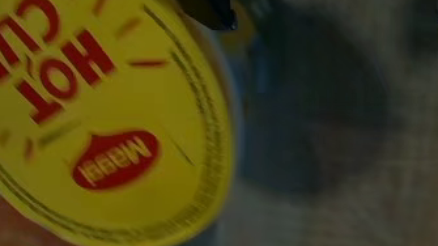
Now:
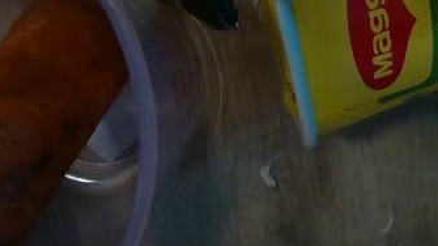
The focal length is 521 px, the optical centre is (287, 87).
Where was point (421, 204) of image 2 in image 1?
out of view
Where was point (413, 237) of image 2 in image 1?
out of view
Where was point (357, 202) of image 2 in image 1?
out of view
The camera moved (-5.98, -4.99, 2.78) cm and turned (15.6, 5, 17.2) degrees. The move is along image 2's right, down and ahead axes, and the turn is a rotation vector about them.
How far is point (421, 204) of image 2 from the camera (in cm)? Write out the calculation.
Match in image 1: out of view, so can't triangulate
Depth by eye ≈ 20.8 cm
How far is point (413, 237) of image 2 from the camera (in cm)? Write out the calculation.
Match in image 1: out of view, so can't triangulate
Depth by eye ≈ 21.0 cm
